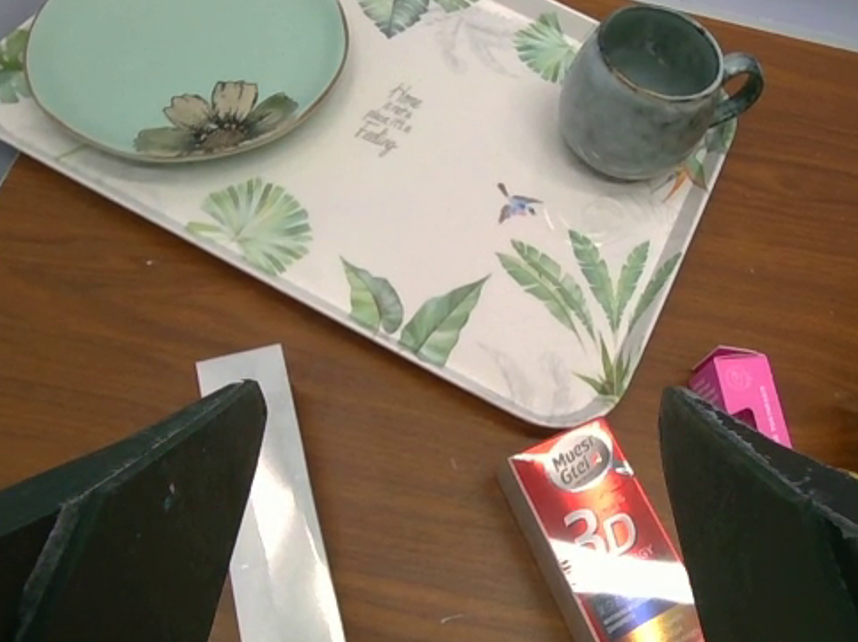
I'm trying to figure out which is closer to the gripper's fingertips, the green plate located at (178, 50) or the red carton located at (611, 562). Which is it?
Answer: The red carton
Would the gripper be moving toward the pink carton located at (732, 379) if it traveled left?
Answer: No
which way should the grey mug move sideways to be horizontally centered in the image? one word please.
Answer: Left
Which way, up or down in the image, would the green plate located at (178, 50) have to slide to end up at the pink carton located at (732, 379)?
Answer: Down
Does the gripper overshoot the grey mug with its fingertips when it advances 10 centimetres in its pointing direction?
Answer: No
